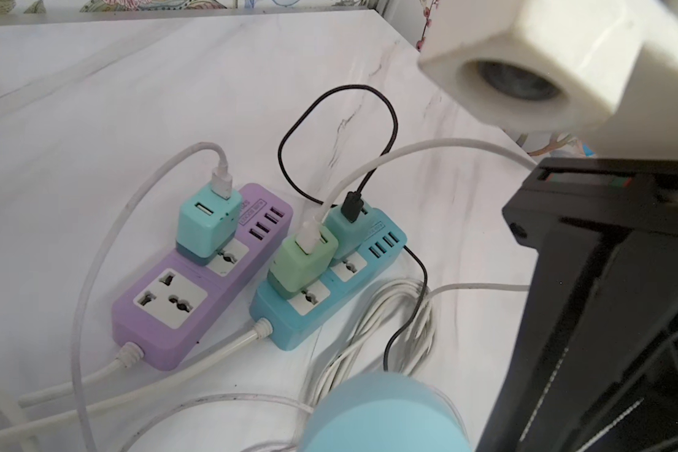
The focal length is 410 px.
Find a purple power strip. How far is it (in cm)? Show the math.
Pixel: (173, 304)
Opposite edges: (176, 250), (232, 299)
Span in the image = sqrt((232 - 176)^2 + (299 - 250)^2) = 74 px
True span ≈ 5.1 cm
Depth = focal length * true span / span in the image = 410 * 5.1 / 74 = 28.3 cm
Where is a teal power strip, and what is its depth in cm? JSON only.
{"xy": [300, 314], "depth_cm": 31.0}
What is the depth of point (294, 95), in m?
0.512
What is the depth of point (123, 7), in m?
0.499
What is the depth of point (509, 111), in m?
0.091
